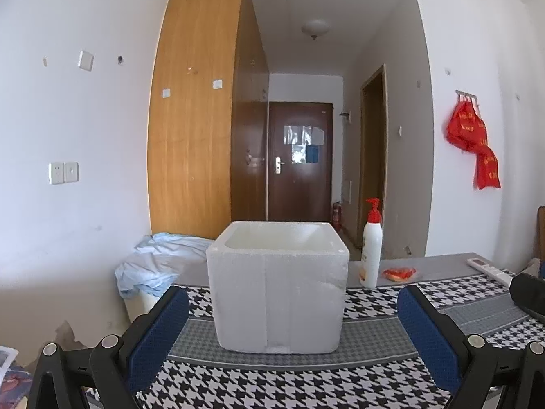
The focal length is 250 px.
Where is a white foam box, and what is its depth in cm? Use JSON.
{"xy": [278, 293], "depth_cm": 30.6}
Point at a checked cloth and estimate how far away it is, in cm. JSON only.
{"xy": [291, 400], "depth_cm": 24.2}
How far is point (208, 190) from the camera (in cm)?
151.7
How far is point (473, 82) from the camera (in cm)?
128.0
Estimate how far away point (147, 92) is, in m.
1.337
